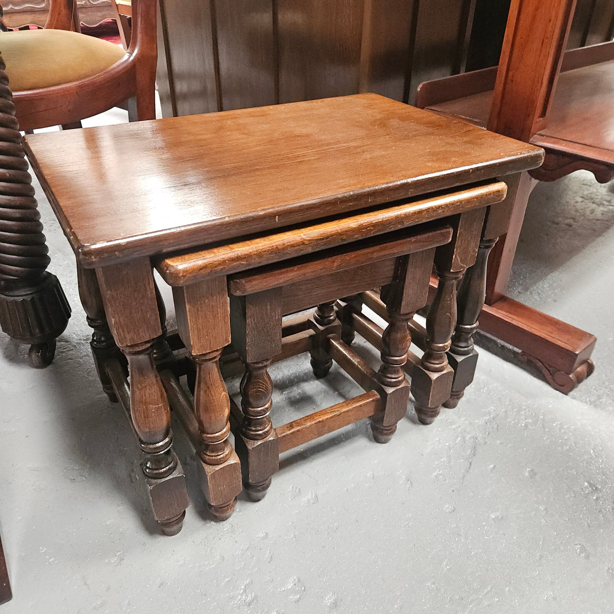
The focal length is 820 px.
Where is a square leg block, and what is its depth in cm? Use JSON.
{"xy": [168, 495], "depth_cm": 93.9}
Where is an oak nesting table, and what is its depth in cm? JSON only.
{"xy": [276, 263], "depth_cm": 86.0}
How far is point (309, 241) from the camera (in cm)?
83.3
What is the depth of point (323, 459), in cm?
108.9
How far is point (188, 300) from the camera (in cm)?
81.4
